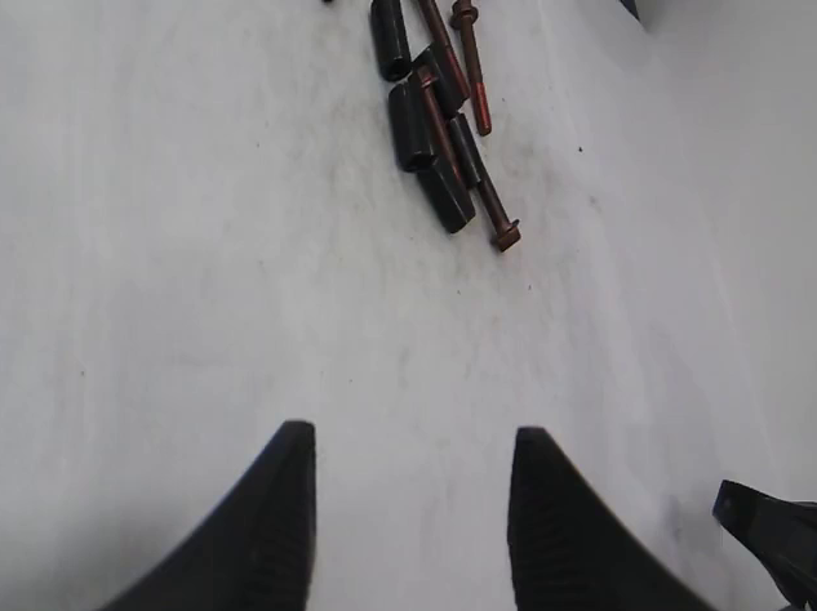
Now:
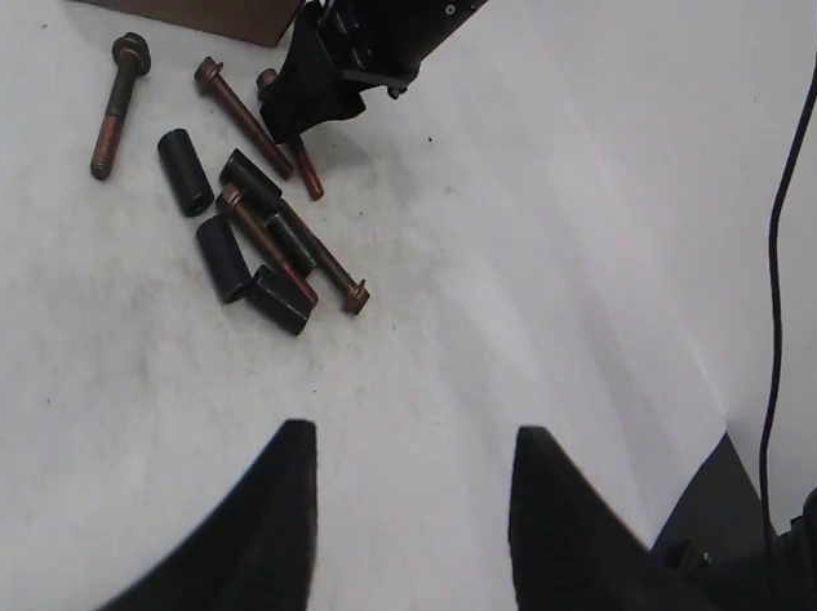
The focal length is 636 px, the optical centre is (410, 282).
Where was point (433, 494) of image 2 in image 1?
hidden
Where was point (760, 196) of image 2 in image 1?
out of view
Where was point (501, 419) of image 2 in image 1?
[611, 413]
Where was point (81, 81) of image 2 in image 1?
out of view
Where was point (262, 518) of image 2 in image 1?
on the gripper
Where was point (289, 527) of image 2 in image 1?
on the gripper
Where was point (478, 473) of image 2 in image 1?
[583, 451]
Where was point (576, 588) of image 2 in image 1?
on the gripper
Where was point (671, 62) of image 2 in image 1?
out of view
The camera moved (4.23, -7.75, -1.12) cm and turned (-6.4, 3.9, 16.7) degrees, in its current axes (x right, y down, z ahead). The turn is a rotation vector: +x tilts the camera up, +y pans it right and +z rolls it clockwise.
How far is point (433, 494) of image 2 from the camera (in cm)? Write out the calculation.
In image 1: hidden, so can't triangulate
Estimated depth ≈ 31.0 cm
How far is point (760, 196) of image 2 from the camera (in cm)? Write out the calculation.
In image 1: out of view, so can't triangulate
Estimated depth ≈ 54.5 cm
